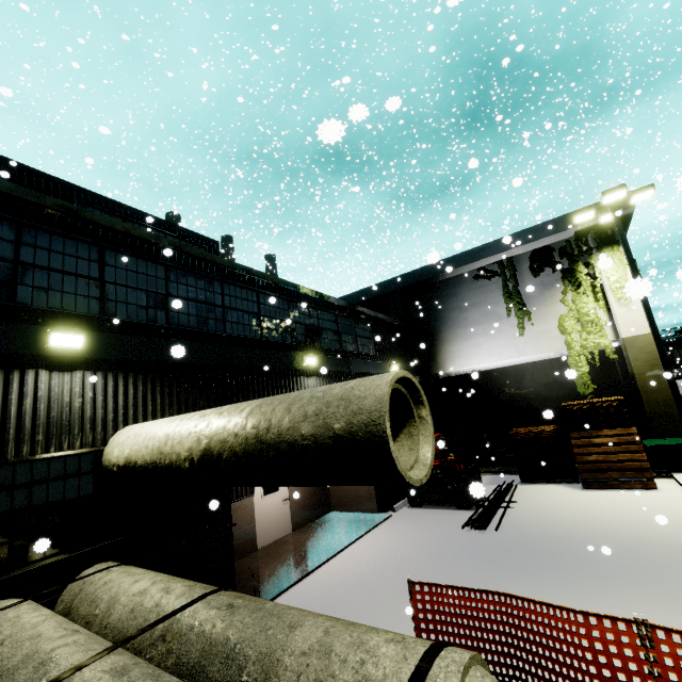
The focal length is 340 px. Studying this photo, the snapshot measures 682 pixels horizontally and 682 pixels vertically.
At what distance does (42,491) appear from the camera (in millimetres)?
5059

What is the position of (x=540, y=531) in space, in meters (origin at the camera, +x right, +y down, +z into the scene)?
(5.11, 4.86, 8.72)

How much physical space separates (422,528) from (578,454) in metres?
6.54

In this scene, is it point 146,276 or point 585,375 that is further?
point 585,375

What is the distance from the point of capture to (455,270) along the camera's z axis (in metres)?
17.7

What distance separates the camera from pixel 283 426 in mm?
3488

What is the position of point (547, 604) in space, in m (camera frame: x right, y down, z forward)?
(2.29, 2.92, 3.78)

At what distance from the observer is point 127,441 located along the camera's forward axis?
5.37 meters

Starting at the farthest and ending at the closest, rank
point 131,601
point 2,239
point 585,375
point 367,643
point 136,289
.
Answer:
point 585,375, point 136,289, point 2,239, point 131,601, point 367,643

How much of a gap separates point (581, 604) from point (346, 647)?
17.6 ft

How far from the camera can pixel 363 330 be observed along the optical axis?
14414 millimetres

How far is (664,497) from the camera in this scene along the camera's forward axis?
9.91 meters

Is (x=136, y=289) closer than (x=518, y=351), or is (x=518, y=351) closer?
(x=136, y=289)

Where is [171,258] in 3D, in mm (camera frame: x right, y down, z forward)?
(-3766, -1830, 7555)

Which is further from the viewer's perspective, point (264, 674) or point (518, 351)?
point (518, 351)

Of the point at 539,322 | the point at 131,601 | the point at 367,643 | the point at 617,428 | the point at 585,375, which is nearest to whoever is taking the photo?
the point at 367,643

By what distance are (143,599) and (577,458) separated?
13.4 metres

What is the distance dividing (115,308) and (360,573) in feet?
25.2

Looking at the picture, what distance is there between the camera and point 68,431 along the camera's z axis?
5367mm

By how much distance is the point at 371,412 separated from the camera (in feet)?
9.64

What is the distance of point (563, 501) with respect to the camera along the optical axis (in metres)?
10.7

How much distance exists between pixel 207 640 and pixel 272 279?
827 cm

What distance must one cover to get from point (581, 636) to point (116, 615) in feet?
16.5
